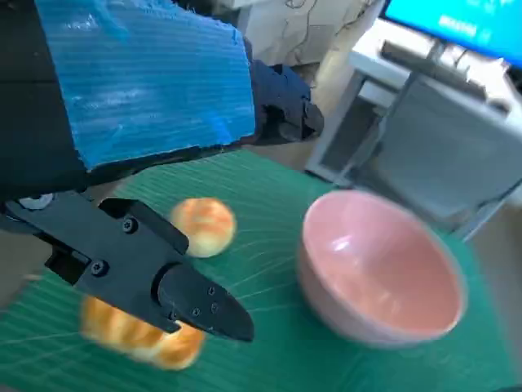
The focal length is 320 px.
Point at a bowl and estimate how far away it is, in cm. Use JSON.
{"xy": [380, 273], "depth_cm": 43.3}
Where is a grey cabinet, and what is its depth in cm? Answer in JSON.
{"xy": [424, 122], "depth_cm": 98.2}
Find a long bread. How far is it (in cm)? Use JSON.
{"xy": [138, 339], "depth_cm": 24.8}
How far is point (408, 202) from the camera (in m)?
1.18
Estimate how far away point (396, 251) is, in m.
0.43
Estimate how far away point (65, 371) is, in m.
0.27
